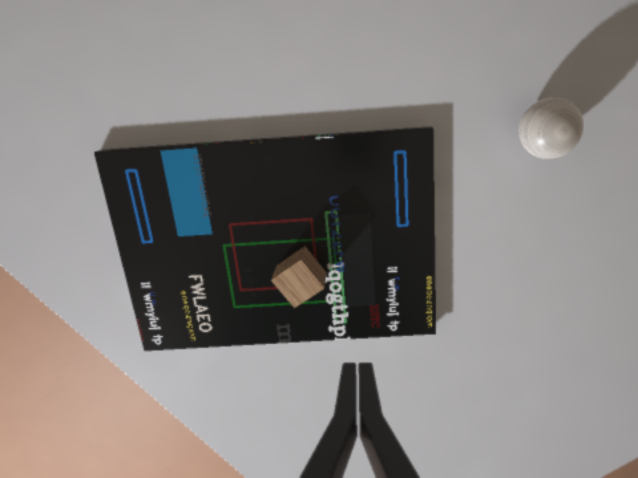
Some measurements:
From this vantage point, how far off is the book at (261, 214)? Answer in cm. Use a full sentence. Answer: The distance between the lens and the book at (261, 214) is 34.8 cm.
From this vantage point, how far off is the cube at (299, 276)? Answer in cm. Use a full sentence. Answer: The distance between the lens and the cube at (299, 276) is 33.3 cm.
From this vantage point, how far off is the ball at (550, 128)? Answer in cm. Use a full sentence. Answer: The distance between the lens and the ball at (550, 128) is 28.4 cm.
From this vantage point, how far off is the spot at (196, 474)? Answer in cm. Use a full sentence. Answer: The distance between the lens and the spot at (196, 474) is 127.0 cm.
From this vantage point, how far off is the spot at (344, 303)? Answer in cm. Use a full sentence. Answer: The distance between the lens and the spot at (344, 303) is 36.7 cm.
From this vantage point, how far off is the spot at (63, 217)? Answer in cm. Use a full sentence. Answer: The distance between the lens and the spot at (63, 217) is 37.0 cm.
